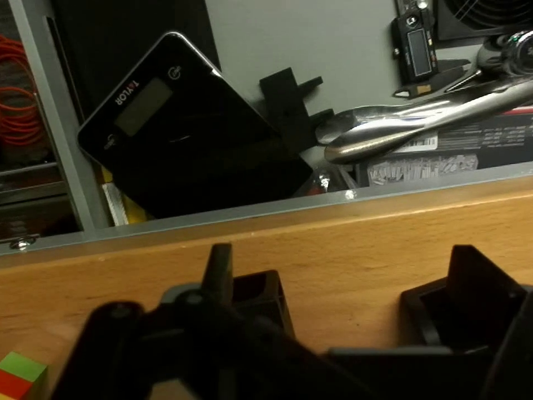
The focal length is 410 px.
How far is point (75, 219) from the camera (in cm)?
42.4
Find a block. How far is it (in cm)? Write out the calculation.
Pixel: (15, 364)
Edge pixels: (3, 358), (40, 375)
Apparent size = √((40 - 3)² + (375 - 358)²) = 41 px
Real size ≈ 3.3 cm
Distance = focal length × real size / apparent size = 410 × 3.3 / 41 = 33.0 cm
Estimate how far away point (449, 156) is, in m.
0.39
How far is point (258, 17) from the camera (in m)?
0.39
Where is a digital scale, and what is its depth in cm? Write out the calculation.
Pixel: (195, 156)
Edge pixels: (135, 201), (244, 99)
Apparent size = √((244 - 135)² + (201 - 99)²) = 149 px
Real size ≈ 14.7 cm
Distance = focal length × real size / apparent size = 410 × 14.7 / 149 = 40.4 cm
